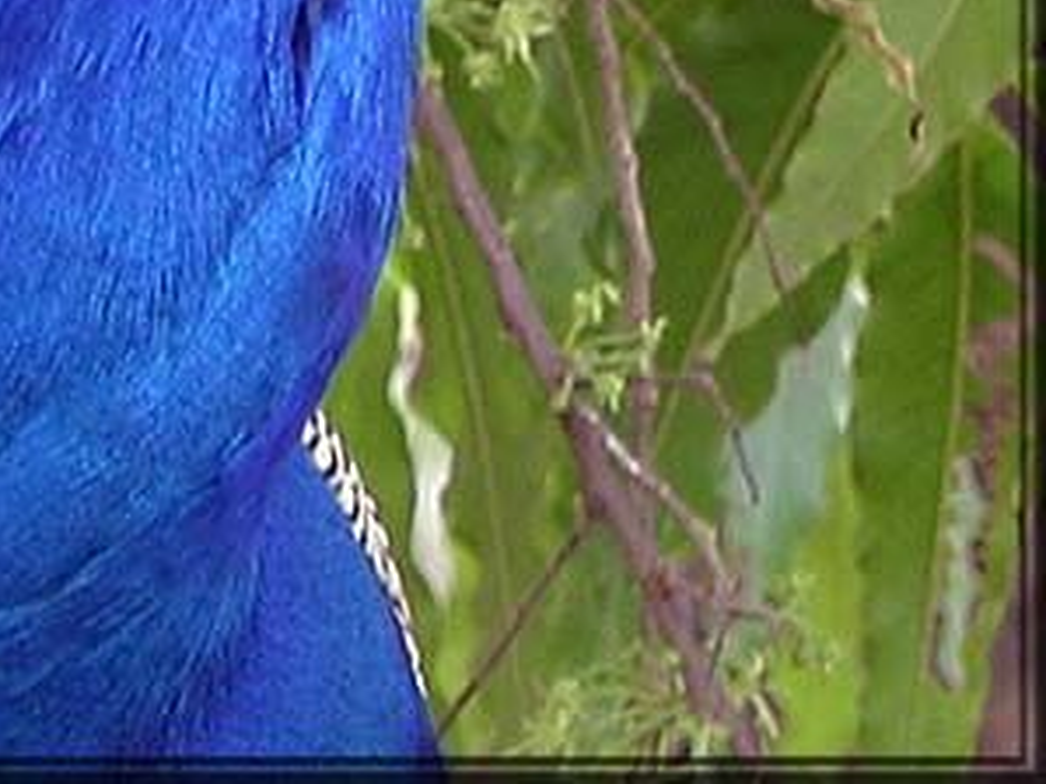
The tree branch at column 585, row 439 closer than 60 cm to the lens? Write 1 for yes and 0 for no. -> 0
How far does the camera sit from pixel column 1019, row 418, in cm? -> ~141.1 cm
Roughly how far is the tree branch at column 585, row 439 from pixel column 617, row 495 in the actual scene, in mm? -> ~11 mm
